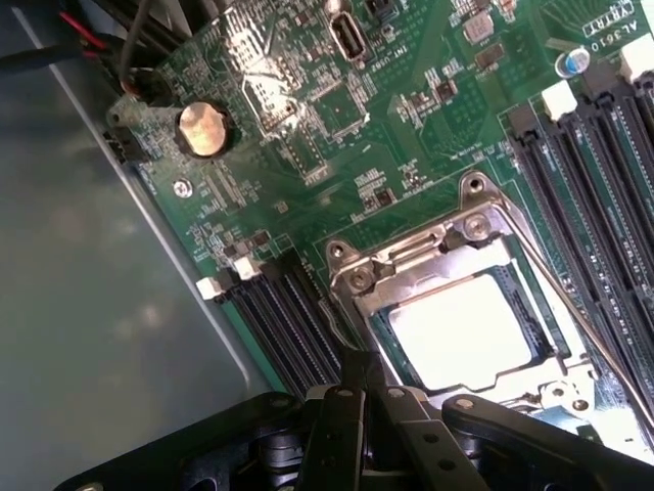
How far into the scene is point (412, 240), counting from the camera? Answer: The depth is 5.7 in.
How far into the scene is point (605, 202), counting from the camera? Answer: The depth is 5.0 in.
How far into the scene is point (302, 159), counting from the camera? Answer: The depth is 5.9 in.
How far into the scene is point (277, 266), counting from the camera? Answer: The depth is 5.8 in.
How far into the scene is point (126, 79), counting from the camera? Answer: The depth is 5.1 in.
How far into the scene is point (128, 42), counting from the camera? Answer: The depth is 4.9 in.
